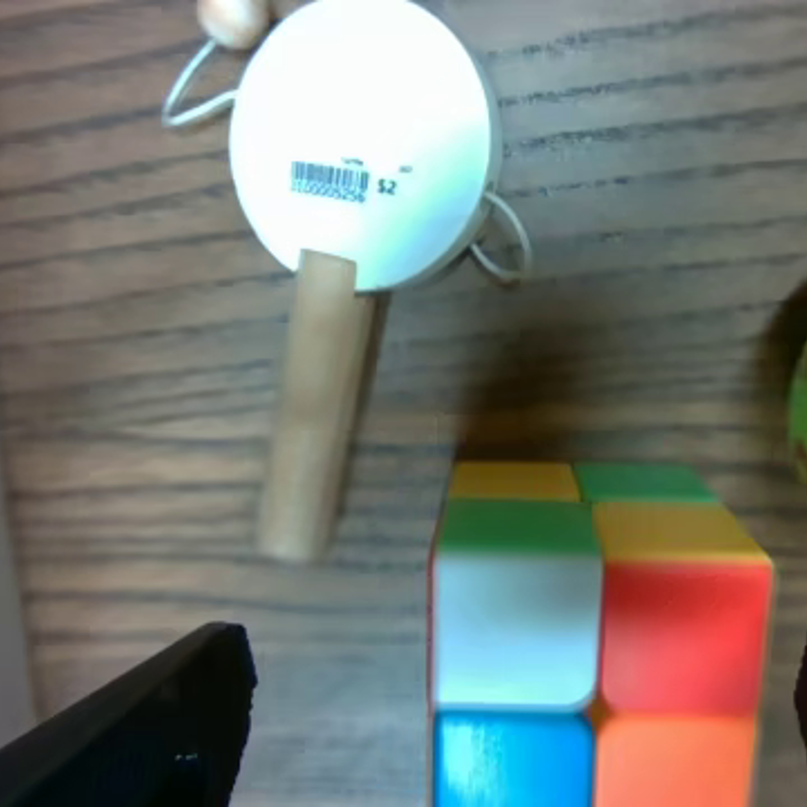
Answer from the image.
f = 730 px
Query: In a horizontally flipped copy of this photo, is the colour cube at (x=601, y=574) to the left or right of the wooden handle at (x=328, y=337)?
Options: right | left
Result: left
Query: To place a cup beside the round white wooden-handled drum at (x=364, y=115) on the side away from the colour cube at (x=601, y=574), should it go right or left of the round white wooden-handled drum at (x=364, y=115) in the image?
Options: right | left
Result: left
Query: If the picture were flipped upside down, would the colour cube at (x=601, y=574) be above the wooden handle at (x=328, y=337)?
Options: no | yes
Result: yes
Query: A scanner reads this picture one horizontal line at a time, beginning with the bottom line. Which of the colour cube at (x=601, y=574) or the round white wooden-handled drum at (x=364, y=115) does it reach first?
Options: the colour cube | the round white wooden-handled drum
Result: the colour cube
